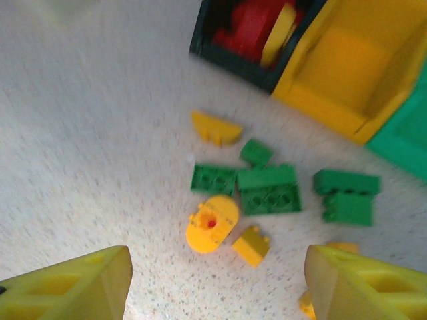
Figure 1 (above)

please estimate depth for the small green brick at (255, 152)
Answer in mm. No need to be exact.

295 millimeters.

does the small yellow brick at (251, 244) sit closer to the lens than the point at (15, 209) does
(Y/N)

Y.

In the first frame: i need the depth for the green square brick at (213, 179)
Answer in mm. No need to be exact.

295 millimeters.

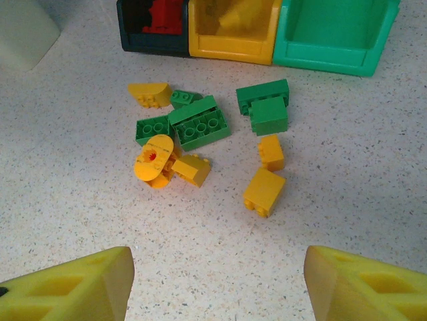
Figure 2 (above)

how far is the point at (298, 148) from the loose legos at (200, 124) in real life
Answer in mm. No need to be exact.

124 millimeters.

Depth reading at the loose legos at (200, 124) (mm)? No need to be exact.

332 millimeters.

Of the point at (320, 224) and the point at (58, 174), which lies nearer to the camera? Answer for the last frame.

The point at (320, 224).

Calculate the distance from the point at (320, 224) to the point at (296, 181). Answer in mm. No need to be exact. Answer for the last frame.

53 millimeters.

